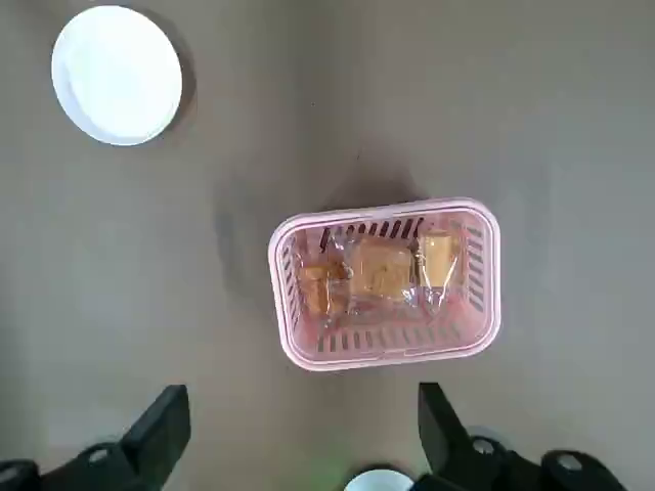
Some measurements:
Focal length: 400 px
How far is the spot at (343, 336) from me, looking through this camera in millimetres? 551 mm
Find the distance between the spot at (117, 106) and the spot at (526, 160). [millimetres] 610 mm
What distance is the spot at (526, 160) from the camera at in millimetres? 585 mm
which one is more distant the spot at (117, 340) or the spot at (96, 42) the spot at (117, 340)
